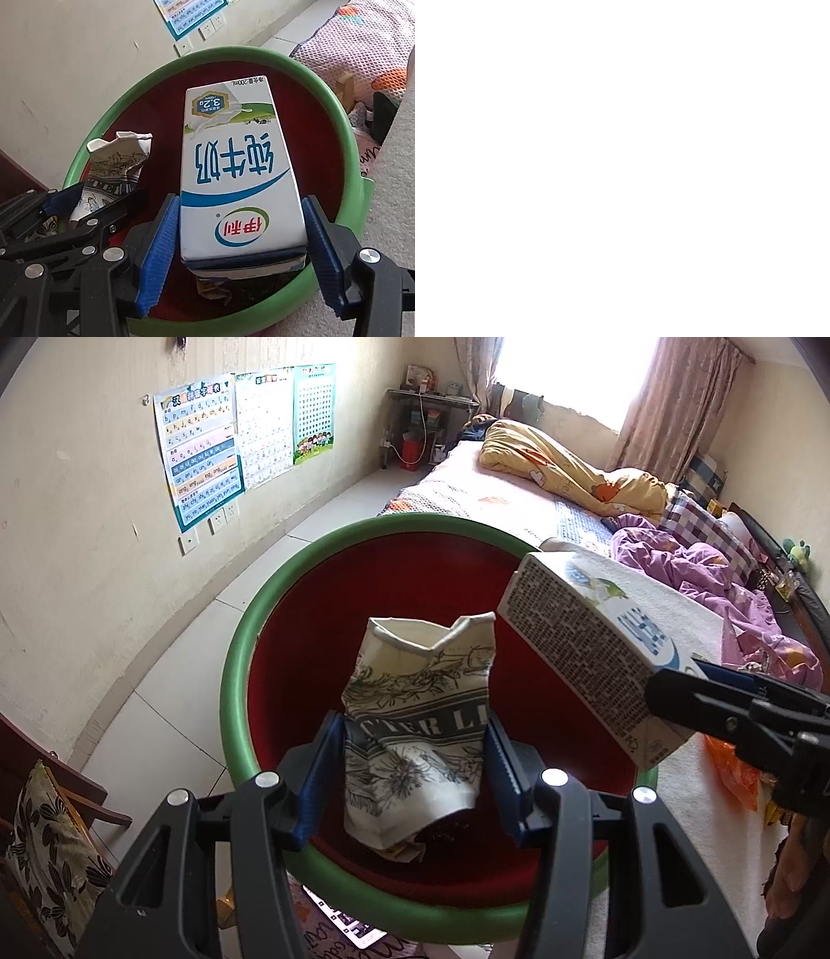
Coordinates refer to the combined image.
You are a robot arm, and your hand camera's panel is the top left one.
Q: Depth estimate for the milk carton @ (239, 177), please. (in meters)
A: Around 0.118 meters
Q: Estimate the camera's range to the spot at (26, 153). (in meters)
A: Around 1.145 meters
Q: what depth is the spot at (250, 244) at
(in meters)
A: Around 0.102 meters
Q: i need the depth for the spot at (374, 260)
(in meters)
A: Around 0.068 meters
